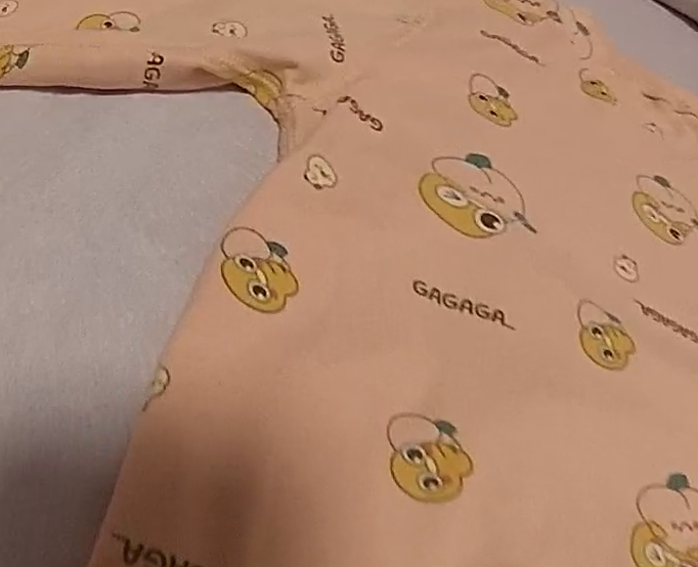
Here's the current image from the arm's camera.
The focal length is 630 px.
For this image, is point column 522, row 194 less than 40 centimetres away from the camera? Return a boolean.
true
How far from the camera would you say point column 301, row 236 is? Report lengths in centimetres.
17 centimetres
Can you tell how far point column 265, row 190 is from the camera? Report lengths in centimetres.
18 centimetres
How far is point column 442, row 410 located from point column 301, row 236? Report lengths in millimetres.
60 millimetres
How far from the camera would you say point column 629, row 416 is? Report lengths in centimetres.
18 centimetres
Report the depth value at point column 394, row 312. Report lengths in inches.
7 inches
